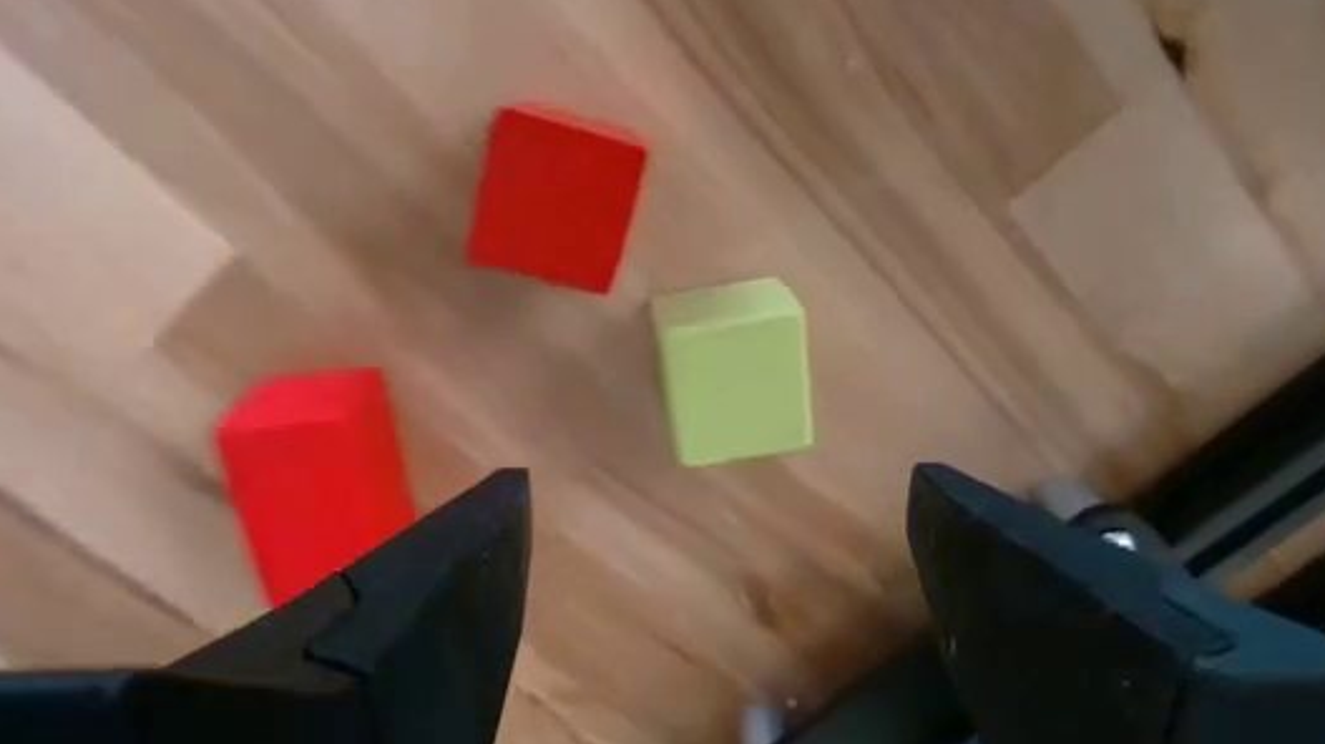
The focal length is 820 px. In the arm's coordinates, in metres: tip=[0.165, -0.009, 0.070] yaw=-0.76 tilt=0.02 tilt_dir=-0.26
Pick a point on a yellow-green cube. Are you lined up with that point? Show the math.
Yellow-green cube: pixel (730, 370)
Going straight down, the gripper lands at: (702, 356)
Gap right in the image ≈ 0.005 m
Gap up in the image ≈ -0.004 m
Image right, in the arm's axes = (cos(yaw), sin(yaw)) = (cos(-0.76), sin(-0.76)) = (0.725, -0.689)
Image up, in the arm's axes = (-sin(yaw), cos(yaw)) = (0.689, 0.725)
Move = gap right × image right + gap up × image up = 0.005 × (0.725, -0.689) + (-0.004) × (0.689, 0.725) = (0.001, -0.006) m
Target = tip + move = (0.165, -0.009) + (0.001, -0.006) = (0.166, -0.015) m
Distance to move = √(0.001² + (-0.006)²) = 0.006 m
Lined up (within 0.02 m)? 0.006 < 0.02, so yes
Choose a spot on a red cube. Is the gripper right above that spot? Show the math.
Red cube: pixel (556, 202)
Going straight down, the gripper lands at: (702, 356)
Gap right in the image ≈ -0.028 m
Gap up in the image ≈ 0.030 m
Image right, in the arm's axes = (cos(yaw), sin(yaw)) = (cos(-0.76), sin(-0.76)) = (0.725, -0.689)
Image up, in the arm's axes = (-sin(yaw), cos(yaw)) = (0.689, 0.725)
Move = gap right × image right + gap up × image up = -0.028 × (0.725, -0.689) + 0.030 × (0.689, 0.725) = (0.000, 0.041) m
Target = tip + move = (0.165, -0.009) + (0.000, 0.041) = (0.165, 0.032) m
Distance to move = √(0.000² + 0.041²) = 0.041 m
Lined up (within 0.02 m)? 0.041 ≥ 0.02, so no
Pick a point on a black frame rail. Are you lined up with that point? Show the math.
Black frame rail: pixel (1316, 431)
Going straight down, the gripper lands at: (702, 356)
Gap right in the image ≈ 0.149 m
Gap up in the image ≈ -0.029 m
Image right, in the arm's axes = (cos(yaw), sin(yaw)) = (cos(-0.76), sin(-0.76)) = (0.725, -0.689)
Image up, in the arm's axes = (-sin(yaw), cos(yaw)) = (0.689, 0.725)
Move = gap right × image right + gap up × image up = 0.149 × (0.725, -0.689) + (-0.029) × (0.689, 0.725) = (0.088, -0.124) m
Target = tip + move = (0.165, -0.009) + (0.088, -0.124) = (0.253, -0.133) m
Distance to move = √(0.088² + (-0.124)²) = 0.152 m
Lined up (within 0.02 m)? 0.152 ≥ 0.02, so no
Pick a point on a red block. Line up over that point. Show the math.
Red block: pixel (310, 481)
Going straight down, the gripper lands at: (702, 356)
Gap right in the image ≈ -0.080 m
Gap up in the image ≈ -0.026 m
Image right, in the arm's axes = (cos(yaw), sin(yaw)) = (cos(-0.76), sin(-0.76)) = (0.725, -0.689)
Image up, in the arm's axes = (-sin(yaw), cos(yaw)) = (0.689, 0.725)
Move = gap right × image right + gap up × image up = -0.080 × (0.725, -0.689) + (-0.026) × (0.689, 0.725) = (-0.076, 0.036) m
Target = tip + move = (0.165, -0.009) + (-0.076, 0.036) = (0.089, 0.027) m
Distance to move = √((-0.076)² + 0.036²) = 0.084 m
Lined up to begin with (within 0.02 m)? 0.084 ≥ 0.02, so no
